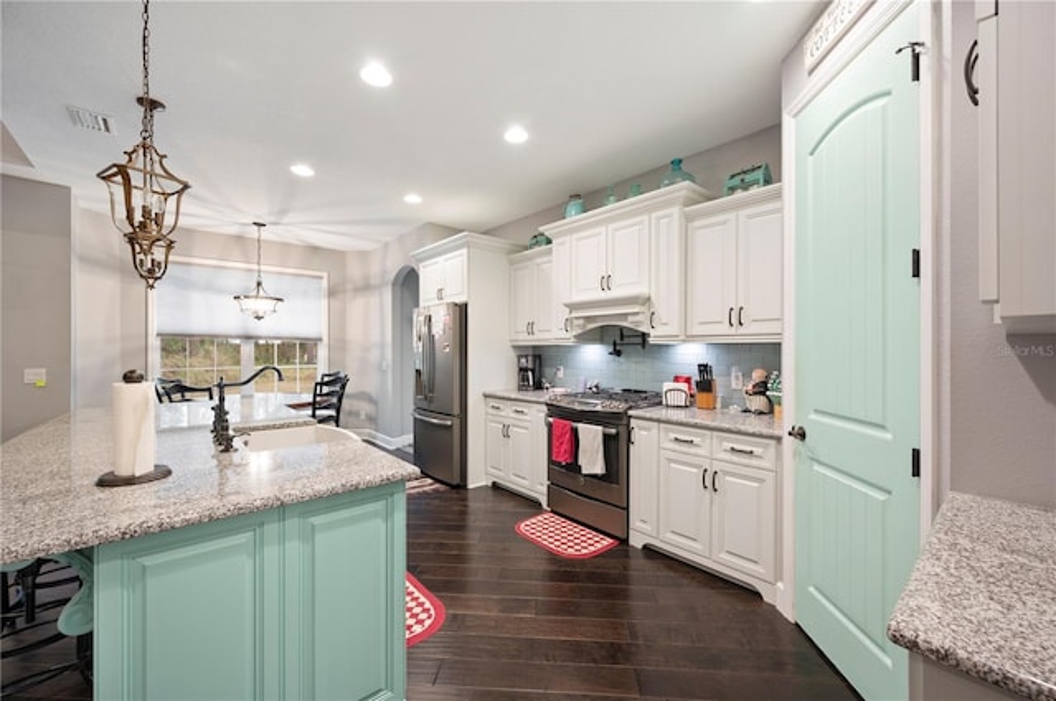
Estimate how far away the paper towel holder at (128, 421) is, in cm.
128.8
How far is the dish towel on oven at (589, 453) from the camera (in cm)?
304.1
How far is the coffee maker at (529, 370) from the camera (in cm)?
449.6
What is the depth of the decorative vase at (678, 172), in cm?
306.8
